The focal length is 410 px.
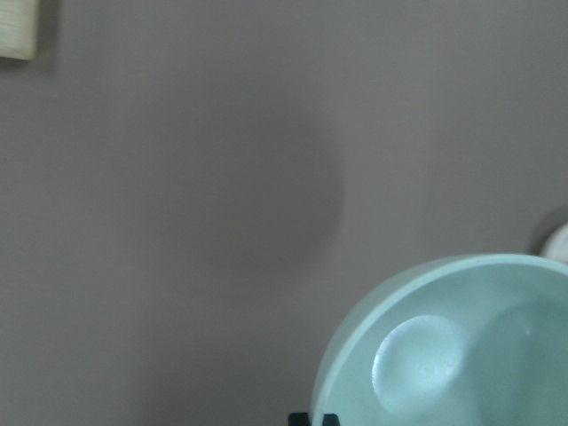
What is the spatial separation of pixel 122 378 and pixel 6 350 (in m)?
0.070

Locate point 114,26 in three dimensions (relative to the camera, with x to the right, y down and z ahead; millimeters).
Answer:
(-97, -108, 234)

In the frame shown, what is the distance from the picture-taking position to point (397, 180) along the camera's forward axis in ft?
0.930

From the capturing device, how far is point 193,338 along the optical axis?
10.72 inches

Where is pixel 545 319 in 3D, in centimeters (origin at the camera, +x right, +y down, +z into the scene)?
(12.1, 4.9, 19.0)

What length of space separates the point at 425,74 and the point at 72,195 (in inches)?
9.34

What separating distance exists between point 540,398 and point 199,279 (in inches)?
7.72

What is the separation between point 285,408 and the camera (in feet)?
0.965

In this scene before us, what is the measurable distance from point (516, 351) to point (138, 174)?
22.6cm

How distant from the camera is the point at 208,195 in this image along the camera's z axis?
0.260 m

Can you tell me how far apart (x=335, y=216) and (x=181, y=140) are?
0.111m

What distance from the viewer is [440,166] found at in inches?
11.37

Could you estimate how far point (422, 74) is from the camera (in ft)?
0.900

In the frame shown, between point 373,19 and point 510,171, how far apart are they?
0.149 metres

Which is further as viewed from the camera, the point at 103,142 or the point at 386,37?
the point at 386,37

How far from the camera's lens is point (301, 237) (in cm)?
27.6

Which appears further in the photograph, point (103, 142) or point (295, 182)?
point (295, 182)

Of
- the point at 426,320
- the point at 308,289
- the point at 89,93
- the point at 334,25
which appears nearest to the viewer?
the point at 426,320

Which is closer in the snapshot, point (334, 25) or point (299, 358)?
point (334, 25)

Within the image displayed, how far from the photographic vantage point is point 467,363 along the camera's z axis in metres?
0.204

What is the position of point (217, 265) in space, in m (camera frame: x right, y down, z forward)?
(-0.043, 0.033, 0.268)

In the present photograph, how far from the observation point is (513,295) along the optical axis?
0.630 feet

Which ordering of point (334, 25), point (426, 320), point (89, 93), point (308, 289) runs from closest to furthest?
point (426, 320), point (89, 93), point (334, 25), point (308, 289)
